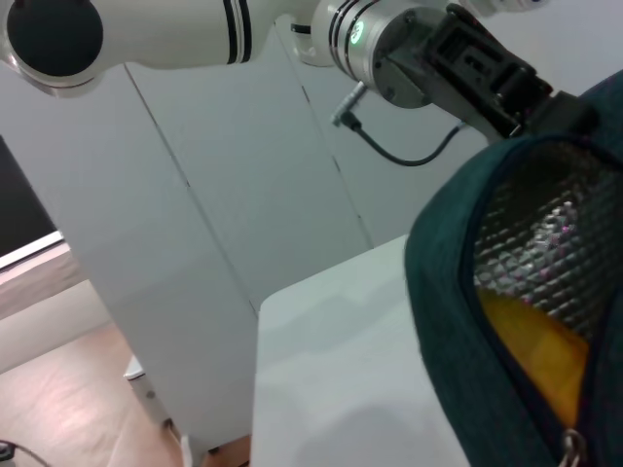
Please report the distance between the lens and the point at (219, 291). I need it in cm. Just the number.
155.8
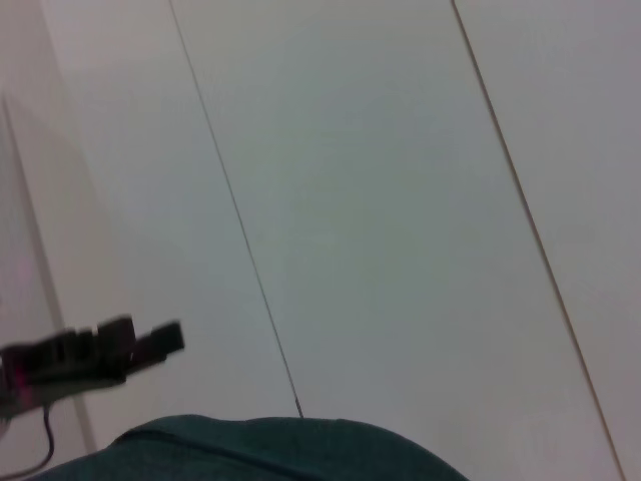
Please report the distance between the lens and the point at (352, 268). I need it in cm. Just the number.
62.0
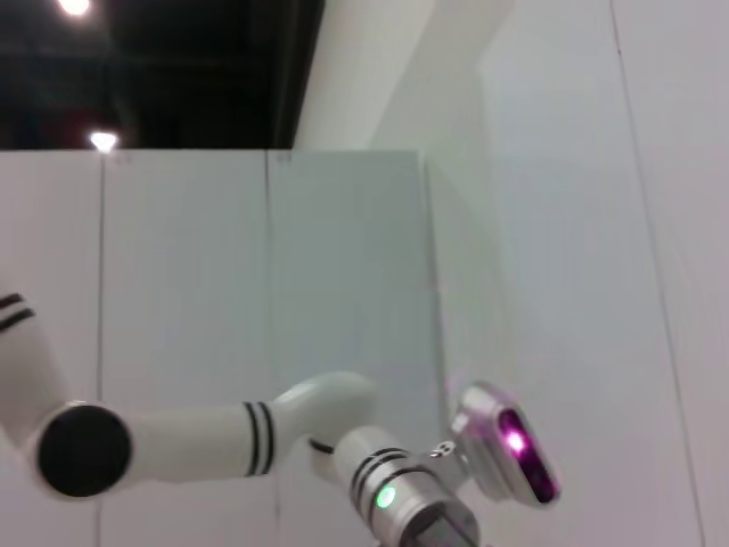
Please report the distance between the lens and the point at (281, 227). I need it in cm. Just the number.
153.8
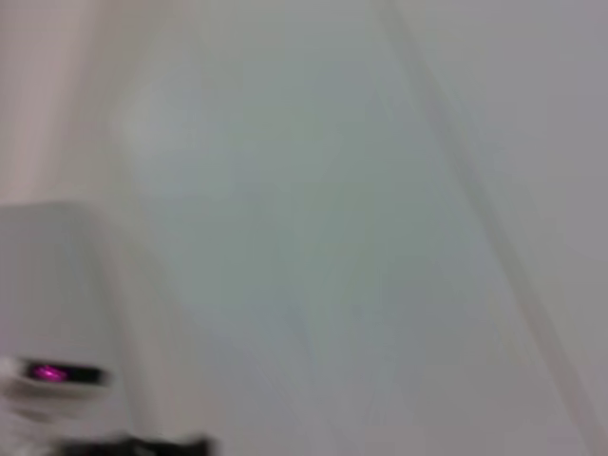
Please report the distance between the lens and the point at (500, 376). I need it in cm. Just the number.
51.0
